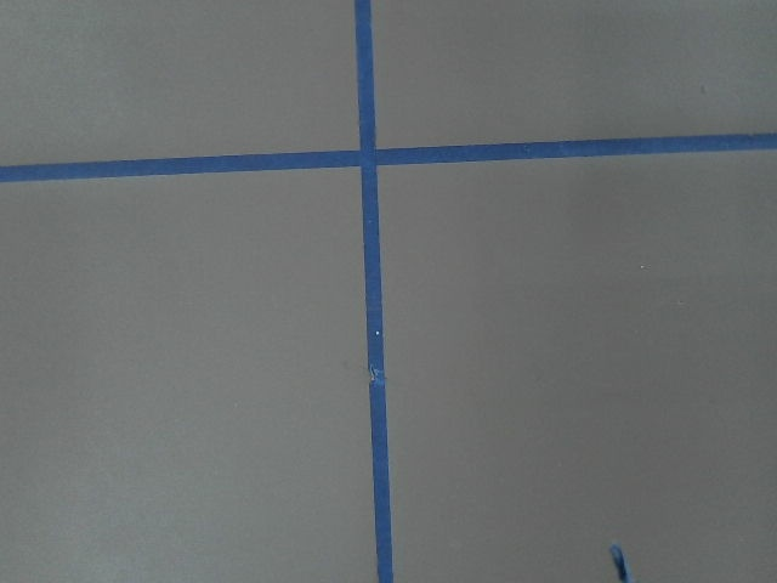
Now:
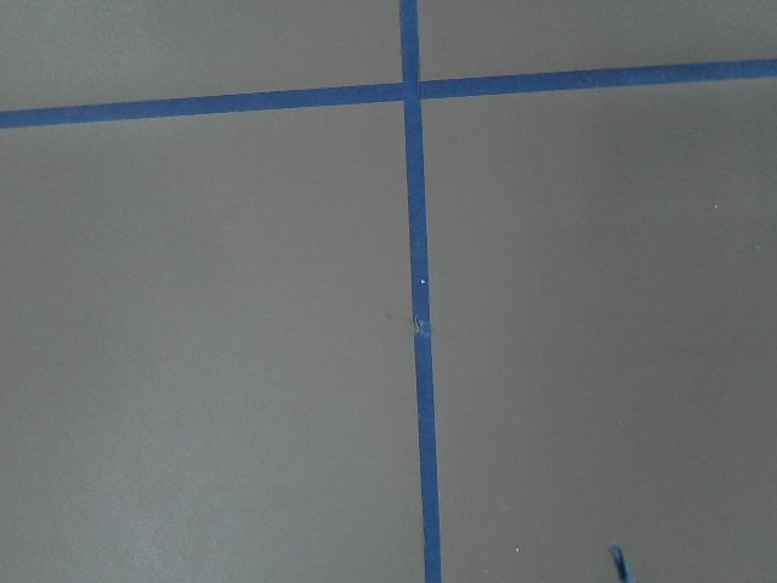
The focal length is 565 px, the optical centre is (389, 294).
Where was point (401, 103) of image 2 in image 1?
[358, 169]
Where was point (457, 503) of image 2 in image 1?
[409, 542]
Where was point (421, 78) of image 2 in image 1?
[377, 146]
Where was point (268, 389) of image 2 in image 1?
[230, 434]
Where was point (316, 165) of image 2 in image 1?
[278, 224]
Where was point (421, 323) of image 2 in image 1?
[376, 372]
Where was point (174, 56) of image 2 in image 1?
[145, 120]
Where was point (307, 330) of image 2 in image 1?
[268, 378]
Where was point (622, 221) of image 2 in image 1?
[559, 279]
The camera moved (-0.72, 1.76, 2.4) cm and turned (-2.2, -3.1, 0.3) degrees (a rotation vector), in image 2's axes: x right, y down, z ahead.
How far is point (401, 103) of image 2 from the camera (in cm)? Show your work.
Same point in image 1: (358, 169)
Lens distortion: small
Without the rotation = (358, 169) rotated by (2.2, 3.1, -0.3) degrees = (388, 146)
Disparity in y = 146 - 103 = 43 px
Pixels from centre = 146 - 294 = -148 px
Depth = (focal length × move down - pixels from centre × move ahead) / disparity = (565 × 1.76 - (-148) × 2.4) / 43 = (994.4 - (-355.2)) / 43 = 1349.6 / 43 = 31.4 cm
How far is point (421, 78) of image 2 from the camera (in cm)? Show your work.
Same point in image 1: (377, 146)
Lens distortion: small
Without the rotation = (377, 146) rotated by (2.2, 3.1, -0.3) degrees = (407, 123)
Disparity in y = 123 - 78 = 45 px
Pixels from centre = 123 - 294 = -171 px
Depth = (focal length × move down - pixels from centre × move ahead) / disparity = (565 × 1.76 - (-171) × 2.4) / 45 = (994.4 - (-410.4)) / 45 = 1404.8 / 45 = 31.2 cm
